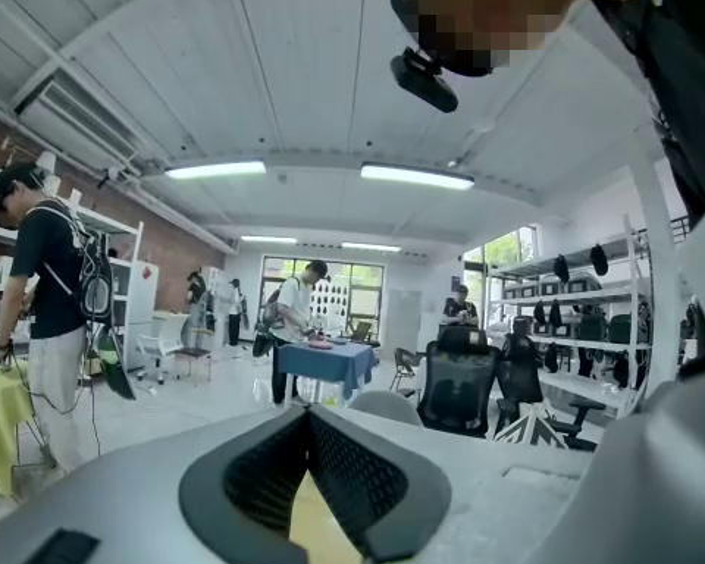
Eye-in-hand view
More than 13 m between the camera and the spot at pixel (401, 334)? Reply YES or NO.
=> NO
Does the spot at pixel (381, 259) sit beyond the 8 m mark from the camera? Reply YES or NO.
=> NO
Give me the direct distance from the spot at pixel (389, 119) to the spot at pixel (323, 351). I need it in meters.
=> 2.27 m
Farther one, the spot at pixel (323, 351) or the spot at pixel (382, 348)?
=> The spot at pixel (382, 348)
